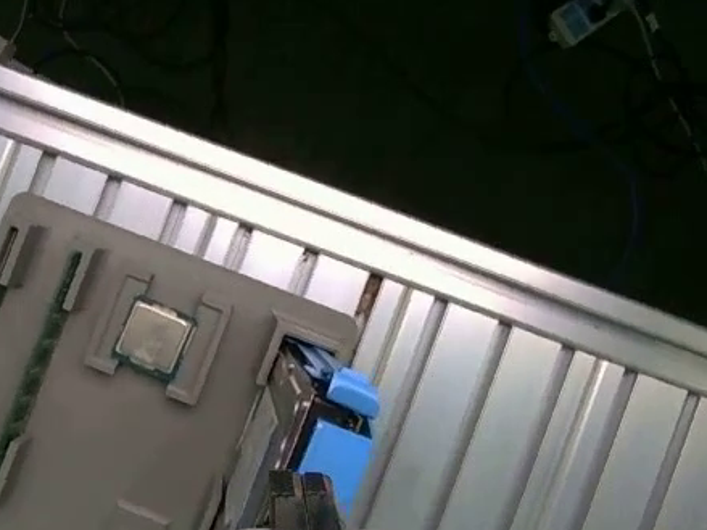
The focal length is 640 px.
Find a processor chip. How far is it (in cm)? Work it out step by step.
Pixel: (157, 332)
Opposite edges: (141, 367), (167, 308)
Span in the image = sqrt((167 - 141)**2 + (367 - 308)**2) = 64 px
True span ~ 3.5 cm
Distance = focal length * true span / span in the image = 640 * 3.5 / 64 = 35.0 cm
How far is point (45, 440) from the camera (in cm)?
35.4
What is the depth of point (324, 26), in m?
1.200
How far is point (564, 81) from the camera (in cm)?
120.6
